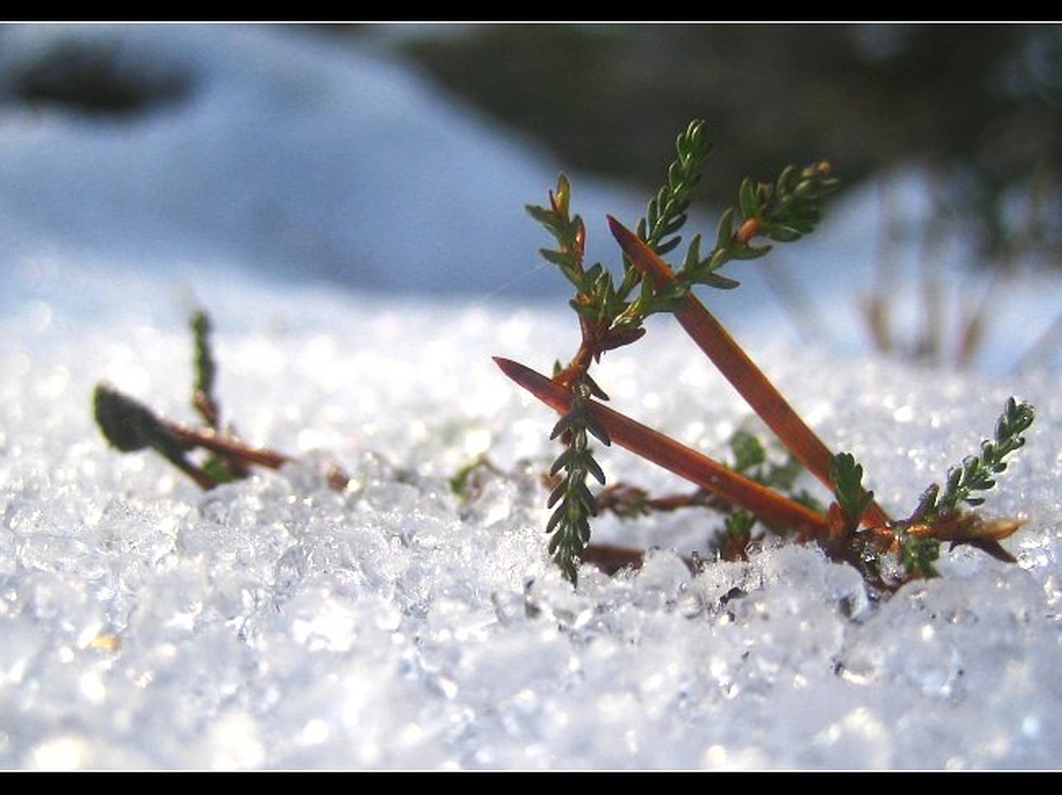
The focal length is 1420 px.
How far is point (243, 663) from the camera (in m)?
0.079
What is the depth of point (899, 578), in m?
0.085
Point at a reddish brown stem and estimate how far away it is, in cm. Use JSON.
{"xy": [675, 457], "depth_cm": 8.7}
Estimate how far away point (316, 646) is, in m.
0.079
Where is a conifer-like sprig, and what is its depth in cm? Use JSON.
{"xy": [645, 300], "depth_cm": 8.0}
